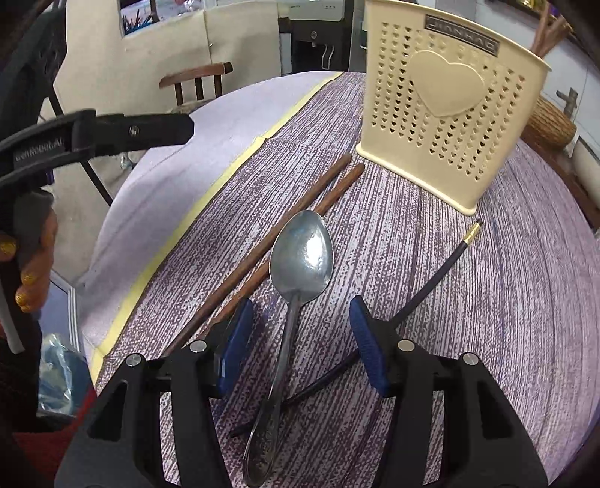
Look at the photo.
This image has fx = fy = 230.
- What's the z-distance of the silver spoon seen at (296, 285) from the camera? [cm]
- 12.7 cm
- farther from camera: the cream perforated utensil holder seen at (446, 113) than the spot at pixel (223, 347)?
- yes
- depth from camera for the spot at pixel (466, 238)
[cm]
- 14.8 cm
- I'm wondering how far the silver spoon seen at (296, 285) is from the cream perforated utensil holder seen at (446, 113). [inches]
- 6.2 in
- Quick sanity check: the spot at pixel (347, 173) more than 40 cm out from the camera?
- no
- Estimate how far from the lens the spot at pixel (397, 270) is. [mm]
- 139 mm
